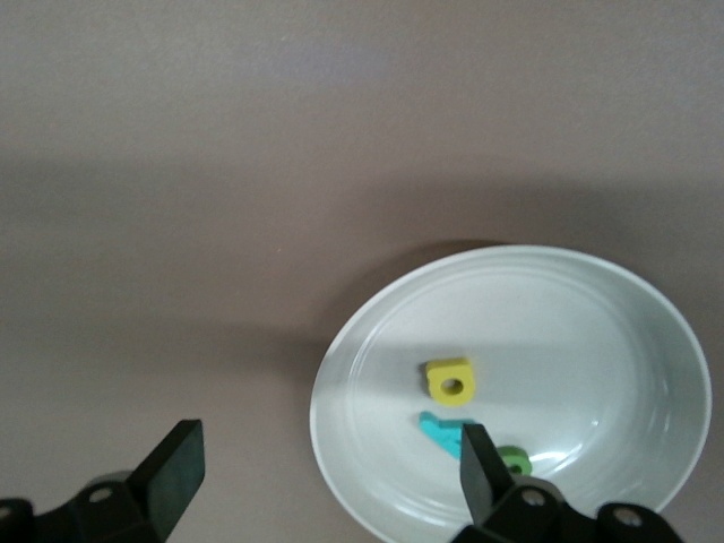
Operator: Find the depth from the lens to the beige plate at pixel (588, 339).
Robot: About 22.3 cm from the camera.
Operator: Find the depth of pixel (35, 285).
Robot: About 24.5 cm from the camera.
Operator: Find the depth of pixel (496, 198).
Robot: About 20.9 cm from the camera.
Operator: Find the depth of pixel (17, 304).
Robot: About 25.0 cm from the camera.
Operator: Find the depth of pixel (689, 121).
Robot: About 19.2 cm from the camera.
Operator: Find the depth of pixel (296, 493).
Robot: About 28.0 cm from the camera.
